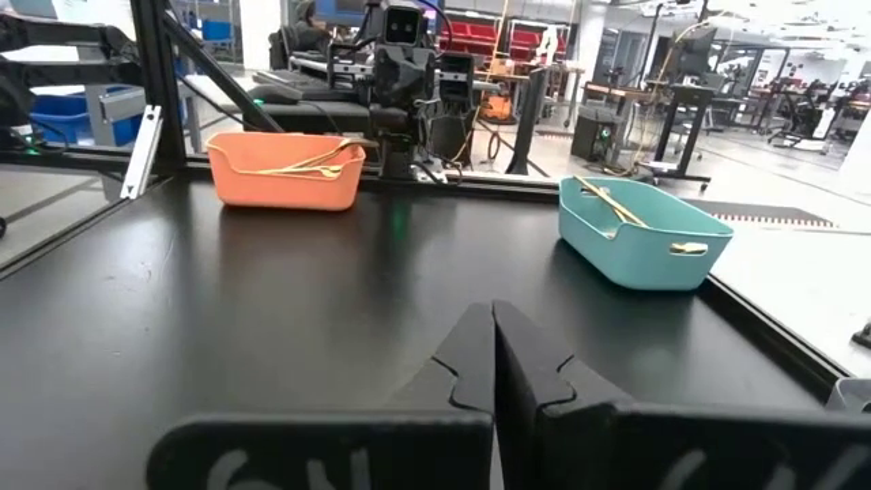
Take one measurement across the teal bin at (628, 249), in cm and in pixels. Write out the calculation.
True size ≈ 21.5 cm
Edges: (559, 197), (708, 271)
Size in pixels = √((708 - 559)² + (271 - 197)²) = 166 px
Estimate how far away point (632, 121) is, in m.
4.490
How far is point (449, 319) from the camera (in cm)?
41.3
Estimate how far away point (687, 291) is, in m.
0.524
